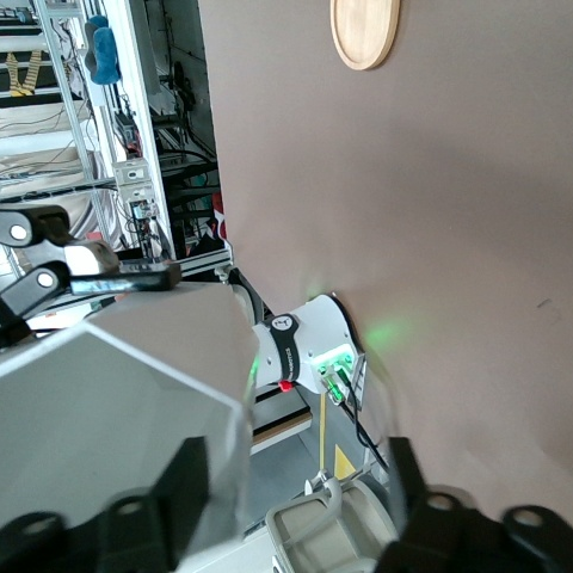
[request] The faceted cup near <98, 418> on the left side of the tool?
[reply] Yes.
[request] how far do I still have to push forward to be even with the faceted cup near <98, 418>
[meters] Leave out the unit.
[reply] 0.013
